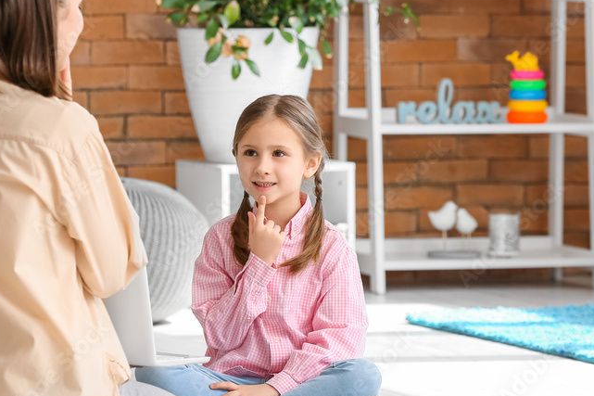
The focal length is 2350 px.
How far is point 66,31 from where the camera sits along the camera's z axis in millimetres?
2688

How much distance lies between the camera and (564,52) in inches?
309

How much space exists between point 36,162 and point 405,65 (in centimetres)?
521

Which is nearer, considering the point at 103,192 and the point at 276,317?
the point at 103,192

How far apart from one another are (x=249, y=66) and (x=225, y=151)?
0.39 m

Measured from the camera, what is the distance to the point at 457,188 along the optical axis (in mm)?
7919

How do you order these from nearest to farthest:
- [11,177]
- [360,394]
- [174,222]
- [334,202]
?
1. [11,177]
2. [360,394]
3. [174,222]
4. [334,202]

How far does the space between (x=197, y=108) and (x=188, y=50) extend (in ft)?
0.56

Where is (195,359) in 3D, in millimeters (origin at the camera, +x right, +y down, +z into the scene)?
(-213, 340, 4950)

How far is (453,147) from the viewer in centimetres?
789

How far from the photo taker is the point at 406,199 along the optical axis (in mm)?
7844

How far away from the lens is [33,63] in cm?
263

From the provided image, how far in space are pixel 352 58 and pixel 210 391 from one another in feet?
13.9

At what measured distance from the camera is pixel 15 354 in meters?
2.61

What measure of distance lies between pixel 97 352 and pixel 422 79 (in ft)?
17.0

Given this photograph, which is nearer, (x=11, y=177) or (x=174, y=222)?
(x=11, y=177)

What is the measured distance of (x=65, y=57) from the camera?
276cm

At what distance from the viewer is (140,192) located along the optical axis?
5.98m

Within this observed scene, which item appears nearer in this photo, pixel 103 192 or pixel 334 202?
pixel 103 192

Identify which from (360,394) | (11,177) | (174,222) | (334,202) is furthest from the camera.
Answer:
(334,202)

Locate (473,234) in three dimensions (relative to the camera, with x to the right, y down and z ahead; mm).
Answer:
(594, 122, 7925)

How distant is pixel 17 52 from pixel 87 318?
320 millimetres

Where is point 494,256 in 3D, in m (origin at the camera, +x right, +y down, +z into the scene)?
(0.62, 0.18, 7.42)
